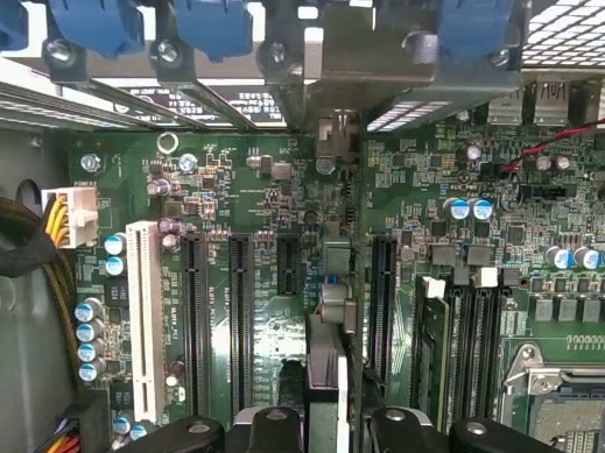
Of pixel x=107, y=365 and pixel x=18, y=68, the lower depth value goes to pixel x=18, y=68.
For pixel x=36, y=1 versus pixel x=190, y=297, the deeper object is pixel x=190, y=297.
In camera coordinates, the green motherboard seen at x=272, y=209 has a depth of 7.8 inches.
